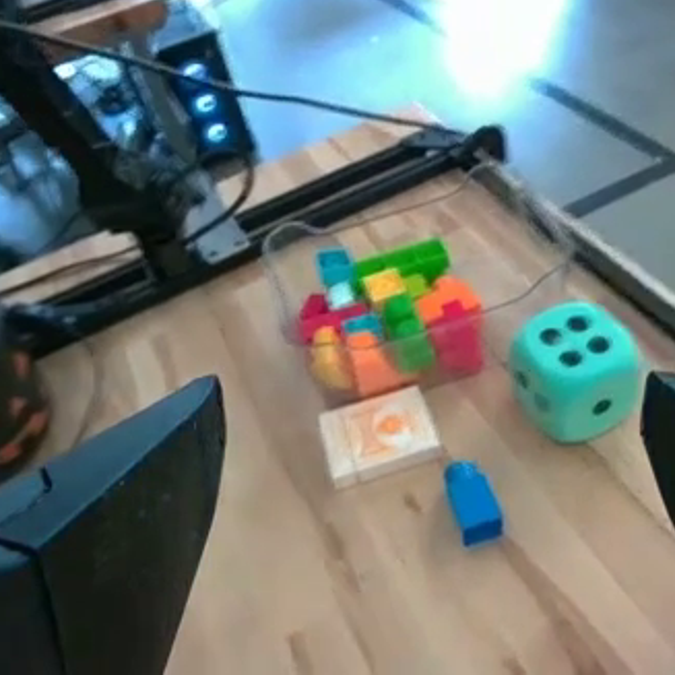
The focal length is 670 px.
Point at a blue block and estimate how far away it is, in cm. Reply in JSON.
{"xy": [475, 506], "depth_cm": 49.0}
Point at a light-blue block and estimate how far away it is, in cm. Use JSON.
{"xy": [576, 362], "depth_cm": 51.5}
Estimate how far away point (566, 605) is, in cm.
46.1
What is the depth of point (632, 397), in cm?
52.9
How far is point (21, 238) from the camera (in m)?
2.417
